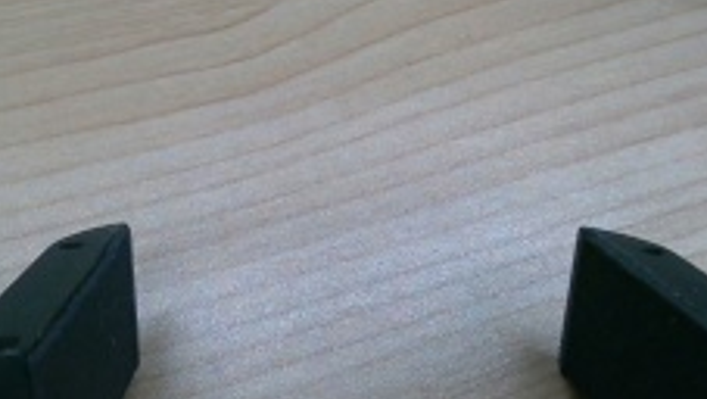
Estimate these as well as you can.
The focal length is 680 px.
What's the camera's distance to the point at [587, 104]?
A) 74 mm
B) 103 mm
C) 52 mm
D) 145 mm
D
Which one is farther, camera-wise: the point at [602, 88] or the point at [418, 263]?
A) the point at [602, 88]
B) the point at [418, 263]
A
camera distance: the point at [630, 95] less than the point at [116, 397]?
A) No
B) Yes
A
